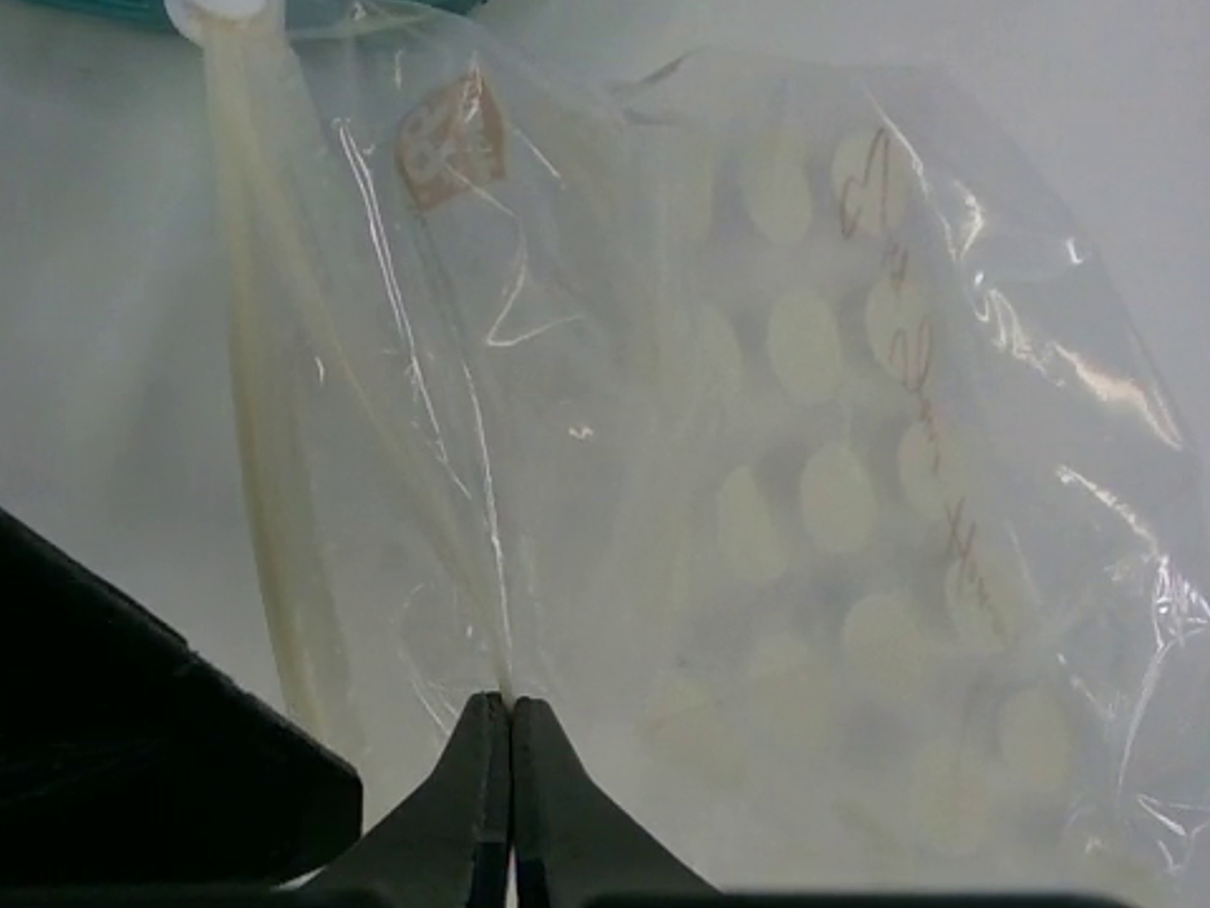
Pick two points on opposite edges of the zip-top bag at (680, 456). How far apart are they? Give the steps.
Physical size ≈ 29.2 cm
Edge pixels: (239, 405), (1198, 516)
Size in pixels = √((1198 - 239)² + (516 - 405)²) = 965 px
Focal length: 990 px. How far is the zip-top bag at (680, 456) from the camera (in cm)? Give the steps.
Depth = focal length · physical size / size in pixels = 990 · 29.2 / 965 = 30.0 cm
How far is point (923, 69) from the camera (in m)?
0.304
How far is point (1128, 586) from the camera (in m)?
0.299
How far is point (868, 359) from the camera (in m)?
0.297
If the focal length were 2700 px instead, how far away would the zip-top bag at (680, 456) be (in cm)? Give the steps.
Depth = focal length · physical size / size in pixels = 2700 · 29.2 / 965 = 81.7 cm
